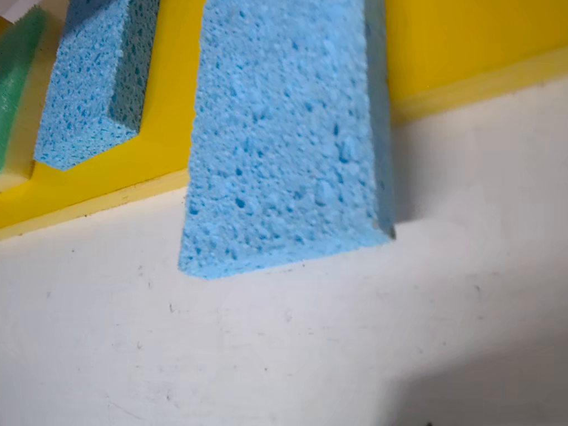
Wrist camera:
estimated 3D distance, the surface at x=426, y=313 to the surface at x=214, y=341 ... 8.7 centimeters.
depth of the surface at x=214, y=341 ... 15.2 centimeters.
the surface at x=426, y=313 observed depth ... 10.0 centimeters.
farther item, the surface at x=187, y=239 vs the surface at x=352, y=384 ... The surface at x=187, y=239.
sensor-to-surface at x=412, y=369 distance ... 9.8 centimeters.
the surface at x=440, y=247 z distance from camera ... 10.3 centimeters.
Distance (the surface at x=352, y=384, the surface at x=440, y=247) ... 4.7 centimeters.
